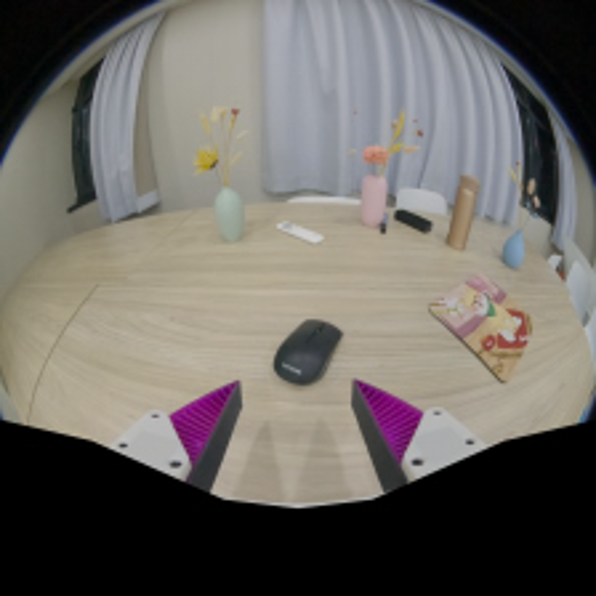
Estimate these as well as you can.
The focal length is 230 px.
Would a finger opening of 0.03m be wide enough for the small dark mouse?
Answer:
Nope.
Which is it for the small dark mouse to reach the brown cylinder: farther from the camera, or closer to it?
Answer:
Farther.
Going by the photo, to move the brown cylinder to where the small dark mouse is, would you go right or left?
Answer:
Left.
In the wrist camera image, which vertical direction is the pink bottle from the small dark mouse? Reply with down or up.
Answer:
Up.
